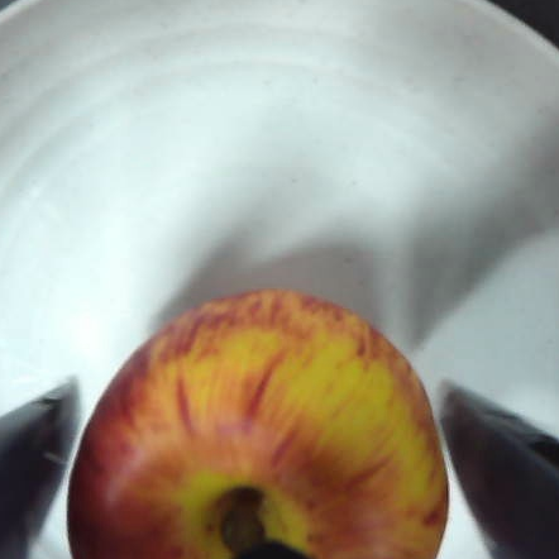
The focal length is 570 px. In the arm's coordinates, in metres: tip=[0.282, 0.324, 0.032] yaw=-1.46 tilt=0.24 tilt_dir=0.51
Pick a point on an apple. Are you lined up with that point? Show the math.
Apple: pixel (259, 447)
Spot straight below the gripper: (261, 396)
Error right in the picture ≈ 0.004 m
Error up in the picture ≈ 0.010 m (as if seen from straight overhead; perspective puts the point's pixel below the landing spot)
Picture right, in the arm's axes = (cos(yaw), sin(yaw)) = (cos(-1.46), sin(-1.46)) = (0.111, -0.994)
Picture up, in the arm's axes = (-sin(yaw), cos(yaw)) = (0.994, 0.111)
Move = error right · picture right + error up · picture up = 0.004 · (0.111, -0.994) + 0.010 · (0.994, 0.111) = (0.010, -0.003) m
New position = tip + move = (0.282, 0.324) + (0.010, -0.003) = (0.292, 0.321) m
Length of the move = √(0.010² + (-0.003)²) = 0.010 m
Lined up (within 0.02 m)? 0.010 < 0.02, so yes
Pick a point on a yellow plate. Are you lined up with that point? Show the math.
Yellow plate: pixel (227, 151)
Spot straight below the gripper: (261, 396)
Error right in the picture ≈ -0.010 m
Error up in the picture ≈ 0.057 m
Picture right, in the arm's axes = (cos(yaw), sin(yaw)) = (cos(-1.46), sin(-1.46)) = (0.111, -0.994)
Picture up, in the arm's axes = (-sin(yaw), cos(yaw)) = (0.994, 0.111)
Move = error right · picture right + error up · picture up = -0.010 · (0.111, -0.994) + 0.057 · (0.994, 0.111) = (0.056, 0.016) m
New position = tip + move = (0.282, 0.324) + (0.056, 0.016) = (0.338, 0.340) m
Length of the move = √(0.056² + 0.016²) = 0.058 m
Lined up (within 0.02 m)? 0.058 ≥ 0.02, so no
